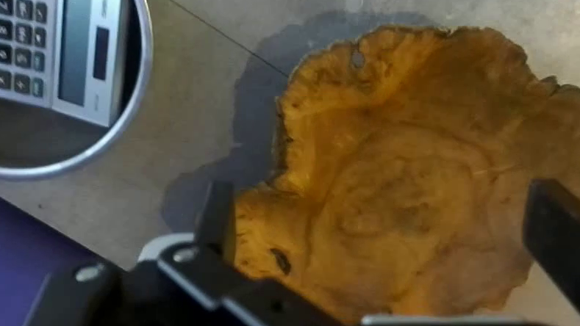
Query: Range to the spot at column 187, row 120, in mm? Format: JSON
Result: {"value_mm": 425}
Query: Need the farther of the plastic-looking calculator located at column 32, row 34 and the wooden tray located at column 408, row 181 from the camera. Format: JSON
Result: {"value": "wooden tray"}
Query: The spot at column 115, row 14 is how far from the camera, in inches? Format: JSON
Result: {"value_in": 13.2}
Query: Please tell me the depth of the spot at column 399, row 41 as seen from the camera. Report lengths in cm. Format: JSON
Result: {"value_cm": 36.9}
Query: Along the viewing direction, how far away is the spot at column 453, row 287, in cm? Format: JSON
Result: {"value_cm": 43.1}
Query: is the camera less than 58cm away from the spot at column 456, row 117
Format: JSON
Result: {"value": true}
